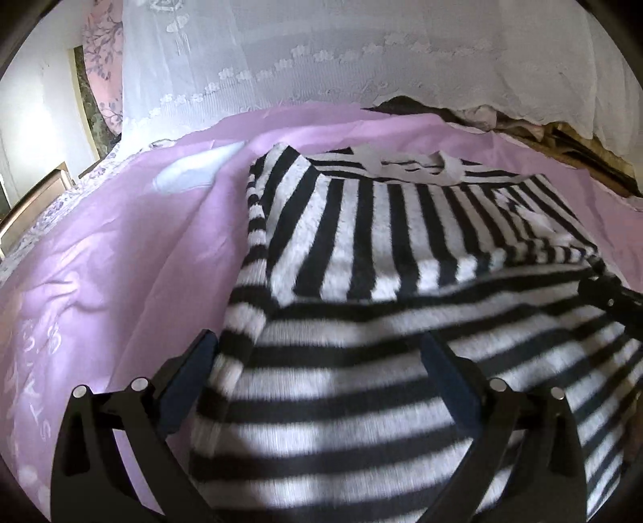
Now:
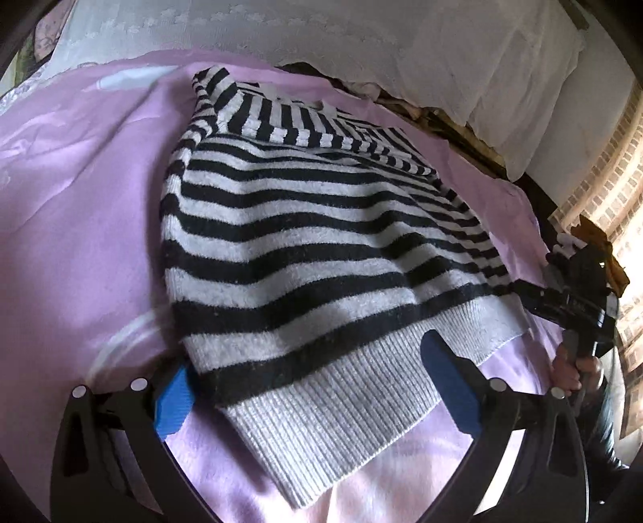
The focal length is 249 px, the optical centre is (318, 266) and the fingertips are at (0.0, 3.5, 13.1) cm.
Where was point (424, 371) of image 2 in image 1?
out of view
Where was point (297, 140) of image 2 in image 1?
[419, 286]
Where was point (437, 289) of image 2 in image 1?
out of view
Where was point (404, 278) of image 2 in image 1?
out of view
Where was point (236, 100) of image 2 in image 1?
[309, 217]
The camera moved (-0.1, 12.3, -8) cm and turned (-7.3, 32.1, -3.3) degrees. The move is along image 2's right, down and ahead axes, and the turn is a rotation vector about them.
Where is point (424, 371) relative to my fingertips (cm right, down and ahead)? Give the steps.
Same point in image 1: out of view, so can't triangulate
Estimated depth ≈ 12.2 cm
Right of the camera ≈ 5.9 cm
Down from the camera ≈ 5.9 cm
Offset = (right, down, depth) − fingertips = (5.9, 5.9, 12.2) − (0.0, 3.5, 13.1) = (5.9, 2.4, -0.9) cm
Between the fingers? no
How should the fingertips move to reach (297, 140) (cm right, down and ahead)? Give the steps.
Same point in image 1: (419, 286)
Lens distortion: too large to triangulate
Estimated depth ≈ 23.0 cm
Right of the camera ≈ -2.2 cm
Down from the camera ≈ -12.9 cm
Offset = (right, down, depth) − fingertips = (-2.2, -12.9, 23.0) − (0.0, 3.5, 13.1) = (-2.2, -16.4, 9.9) cm
Between the fingers? no
